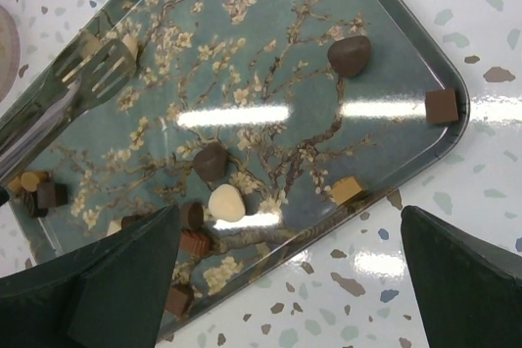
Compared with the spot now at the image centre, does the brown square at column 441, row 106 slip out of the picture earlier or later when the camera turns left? earlier
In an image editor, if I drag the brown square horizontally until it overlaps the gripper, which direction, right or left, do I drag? left
